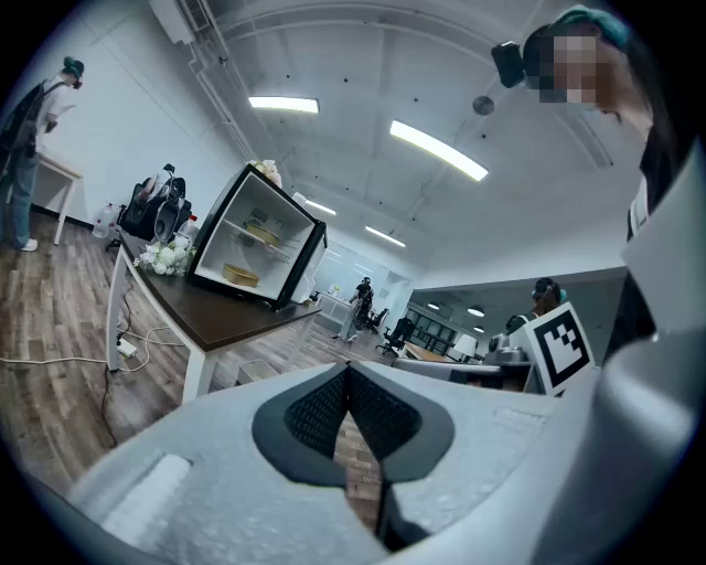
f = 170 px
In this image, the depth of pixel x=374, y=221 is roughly 5.33 metres.
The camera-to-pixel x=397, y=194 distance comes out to 3.84 metres.
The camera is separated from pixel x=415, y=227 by 4.73 metres.
